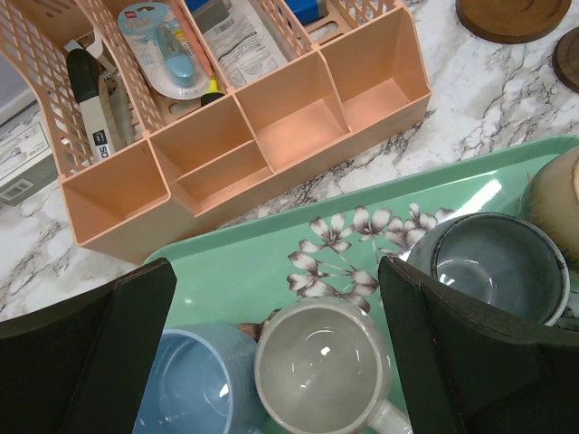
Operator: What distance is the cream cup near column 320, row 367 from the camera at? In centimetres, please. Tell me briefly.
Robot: About 29.1 centimeters.
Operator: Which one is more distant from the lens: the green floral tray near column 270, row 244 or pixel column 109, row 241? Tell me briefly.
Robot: The green floral tray near column 270, row 244 is farther.
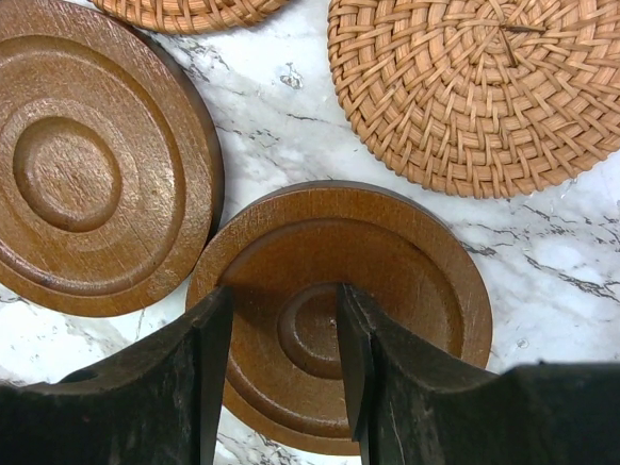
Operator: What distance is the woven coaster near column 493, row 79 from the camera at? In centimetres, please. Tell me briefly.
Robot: About 12.4 centimeters.
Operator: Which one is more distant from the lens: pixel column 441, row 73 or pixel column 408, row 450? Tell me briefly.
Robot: Pixel column 441, row 73 is farther.
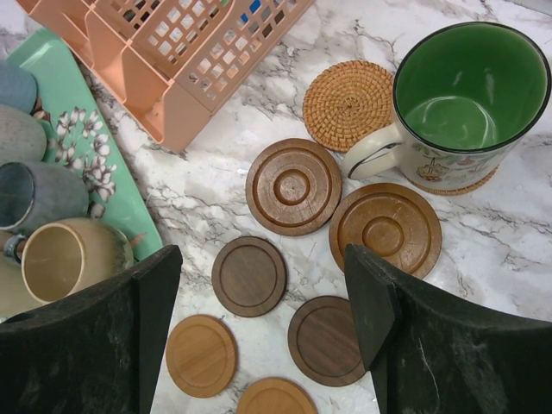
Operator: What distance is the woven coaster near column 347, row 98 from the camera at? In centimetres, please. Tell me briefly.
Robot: About 37.9 centimeters.
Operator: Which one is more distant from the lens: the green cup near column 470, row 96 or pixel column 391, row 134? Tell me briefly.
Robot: The green cup near column 470, row 96 is farther.
